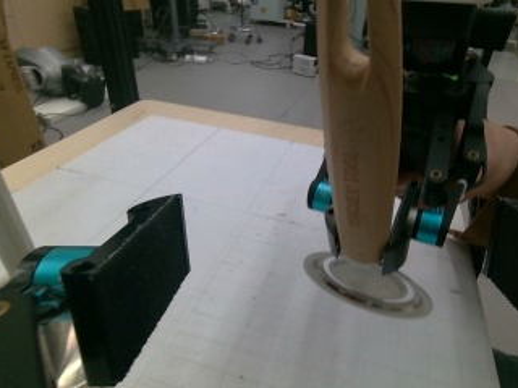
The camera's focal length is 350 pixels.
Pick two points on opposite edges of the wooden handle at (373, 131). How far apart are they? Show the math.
Actual size: about 2.4 cm
Endpoints: (324, 131), (400, 131)
Apparent size = 400 - 324 = 76 px
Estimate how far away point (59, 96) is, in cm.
208.9
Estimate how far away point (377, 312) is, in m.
0.305
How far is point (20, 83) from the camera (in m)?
1.475
